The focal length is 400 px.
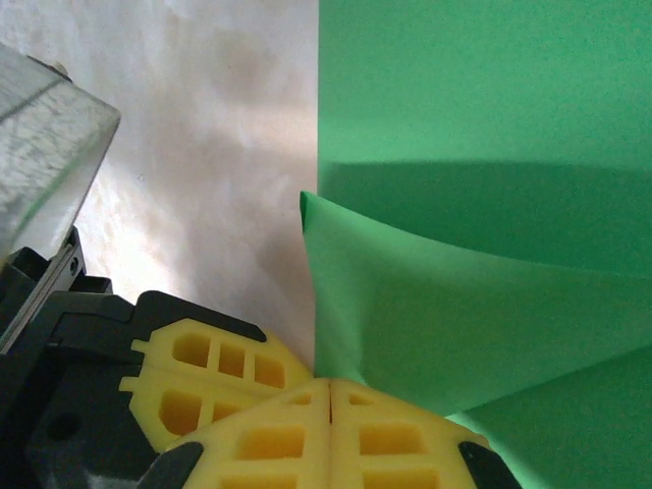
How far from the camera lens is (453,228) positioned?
86 millimetres

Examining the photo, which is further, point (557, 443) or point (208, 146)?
point (208, 146)

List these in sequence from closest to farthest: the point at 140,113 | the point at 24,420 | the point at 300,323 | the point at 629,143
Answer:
the point at 629,143, the point at 24,420, the point at 300,323, the point at 140,113

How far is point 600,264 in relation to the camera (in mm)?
69

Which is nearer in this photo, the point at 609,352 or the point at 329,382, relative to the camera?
the point at 609,352

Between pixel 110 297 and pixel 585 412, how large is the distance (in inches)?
4.43

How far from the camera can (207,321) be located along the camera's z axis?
0.388 feet

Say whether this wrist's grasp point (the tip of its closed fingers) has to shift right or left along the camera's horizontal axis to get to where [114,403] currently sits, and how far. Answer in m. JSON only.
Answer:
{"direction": "left", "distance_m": 0.048}

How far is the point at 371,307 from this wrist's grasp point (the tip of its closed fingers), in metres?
0.025

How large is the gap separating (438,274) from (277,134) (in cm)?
6.4

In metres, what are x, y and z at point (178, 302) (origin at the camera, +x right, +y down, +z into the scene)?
(-0.043, 0.016, 0.118)

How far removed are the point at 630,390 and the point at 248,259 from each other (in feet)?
0.364

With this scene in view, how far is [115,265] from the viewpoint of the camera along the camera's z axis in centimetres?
23.9

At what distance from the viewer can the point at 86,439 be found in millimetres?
82

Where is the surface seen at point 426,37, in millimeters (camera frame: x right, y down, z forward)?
(21, -44, 83)

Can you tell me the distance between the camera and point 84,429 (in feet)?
0.274

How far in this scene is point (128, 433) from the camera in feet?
0.278

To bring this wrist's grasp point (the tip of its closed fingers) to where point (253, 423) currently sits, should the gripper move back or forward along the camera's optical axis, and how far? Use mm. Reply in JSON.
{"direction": "back", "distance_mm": 22}

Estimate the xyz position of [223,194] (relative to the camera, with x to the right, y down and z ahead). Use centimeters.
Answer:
(-3.7, -2.0, 14.5)

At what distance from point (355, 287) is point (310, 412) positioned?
39mm

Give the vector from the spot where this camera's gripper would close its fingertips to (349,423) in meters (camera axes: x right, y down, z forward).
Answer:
(0.004, -0.005, -0.023)

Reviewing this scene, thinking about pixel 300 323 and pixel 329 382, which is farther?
pixel 300 323

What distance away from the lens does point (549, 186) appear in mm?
72

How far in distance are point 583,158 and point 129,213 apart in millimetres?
203

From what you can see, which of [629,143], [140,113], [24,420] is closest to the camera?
[629,143]

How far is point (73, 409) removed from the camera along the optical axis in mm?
86

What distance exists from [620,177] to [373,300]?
5.7 cm
